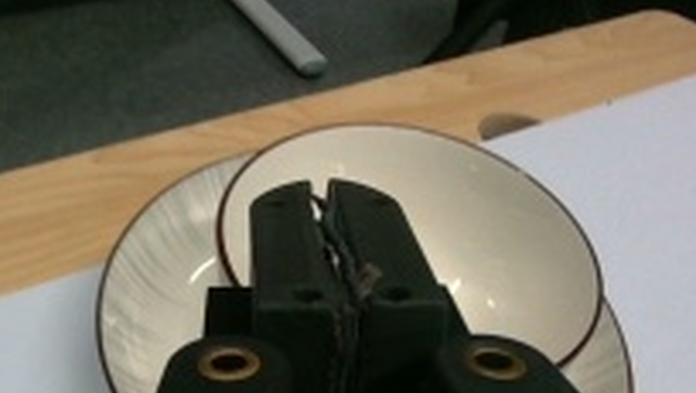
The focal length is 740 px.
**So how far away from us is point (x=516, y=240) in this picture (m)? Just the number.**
0.26

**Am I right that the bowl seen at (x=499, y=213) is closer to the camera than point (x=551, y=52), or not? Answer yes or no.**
Yes.

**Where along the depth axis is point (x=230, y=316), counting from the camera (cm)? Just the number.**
9

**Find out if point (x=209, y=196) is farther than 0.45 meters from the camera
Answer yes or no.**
No.

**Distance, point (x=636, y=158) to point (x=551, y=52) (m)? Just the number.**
0.15

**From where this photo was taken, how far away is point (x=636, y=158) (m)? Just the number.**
0.42

